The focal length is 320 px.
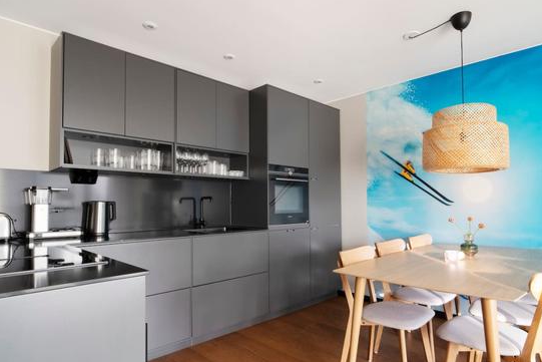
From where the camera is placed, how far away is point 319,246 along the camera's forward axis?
12.6ft

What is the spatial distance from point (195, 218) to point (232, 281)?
2.82ft

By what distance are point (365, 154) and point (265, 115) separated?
1.40m

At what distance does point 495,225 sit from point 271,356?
2402 millimetres

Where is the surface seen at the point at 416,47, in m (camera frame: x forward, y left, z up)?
(2.86, -1.30, 1.19)

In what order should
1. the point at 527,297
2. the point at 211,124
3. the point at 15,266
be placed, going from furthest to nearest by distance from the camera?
the point at 211,124 → the point at 527,297 → the point at 15,266

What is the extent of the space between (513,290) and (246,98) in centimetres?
294

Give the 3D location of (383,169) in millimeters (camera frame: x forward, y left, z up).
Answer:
(3780, -1347, 129)

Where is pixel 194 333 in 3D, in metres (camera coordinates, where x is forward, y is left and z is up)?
(2.65, 0.63, -1.27)

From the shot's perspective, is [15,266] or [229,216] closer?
[15,266]

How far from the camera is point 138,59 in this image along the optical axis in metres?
2.79

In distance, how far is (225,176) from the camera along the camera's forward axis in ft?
10.8

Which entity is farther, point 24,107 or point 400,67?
point 400,67

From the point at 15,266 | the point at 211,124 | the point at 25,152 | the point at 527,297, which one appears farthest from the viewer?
the point at 211,124

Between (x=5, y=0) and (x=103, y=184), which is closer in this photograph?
(x=5, y=0)

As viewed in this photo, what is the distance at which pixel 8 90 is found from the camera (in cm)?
254

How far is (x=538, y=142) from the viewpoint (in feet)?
9.10

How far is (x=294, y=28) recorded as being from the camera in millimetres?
2585

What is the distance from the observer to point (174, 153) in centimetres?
296

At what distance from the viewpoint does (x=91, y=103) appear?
2.53 meters

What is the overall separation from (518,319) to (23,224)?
3475 mm

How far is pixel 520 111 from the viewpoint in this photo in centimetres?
288

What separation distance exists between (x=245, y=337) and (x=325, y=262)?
146cm
